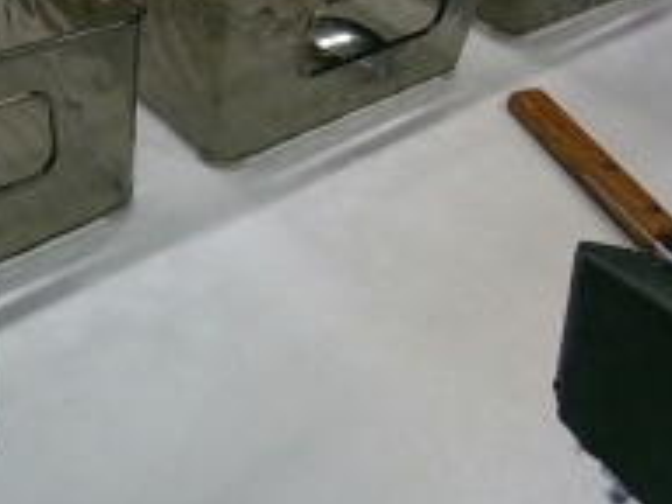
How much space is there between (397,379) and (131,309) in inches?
3.34

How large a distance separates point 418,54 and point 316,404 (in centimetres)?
17.9

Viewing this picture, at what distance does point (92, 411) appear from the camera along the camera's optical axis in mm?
205

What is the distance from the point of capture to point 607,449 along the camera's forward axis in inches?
3.66

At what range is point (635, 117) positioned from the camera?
375mm

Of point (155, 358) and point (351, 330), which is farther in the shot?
point (351, 330)

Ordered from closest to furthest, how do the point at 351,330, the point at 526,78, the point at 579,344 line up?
the point at 579,344, the point at 351,330, the point at 526,78

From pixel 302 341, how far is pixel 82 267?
0.076m

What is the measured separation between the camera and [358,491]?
206mm

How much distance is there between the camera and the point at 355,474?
0.210 m

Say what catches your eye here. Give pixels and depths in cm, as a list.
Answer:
- fork (600, 180): 31.4 cm

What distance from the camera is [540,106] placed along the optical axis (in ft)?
1.139

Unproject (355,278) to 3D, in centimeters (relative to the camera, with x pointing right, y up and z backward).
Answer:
(0.5, -0.9, -26.4)

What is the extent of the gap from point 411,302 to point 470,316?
0.020m

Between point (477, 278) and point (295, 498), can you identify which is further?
point (477, 278)

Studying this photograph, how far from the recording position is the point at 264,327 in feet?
0.785

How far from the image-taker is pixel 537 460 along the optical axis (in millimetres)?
226

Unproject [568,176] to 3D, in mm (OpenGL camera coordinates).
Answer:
(94, 31, -331)
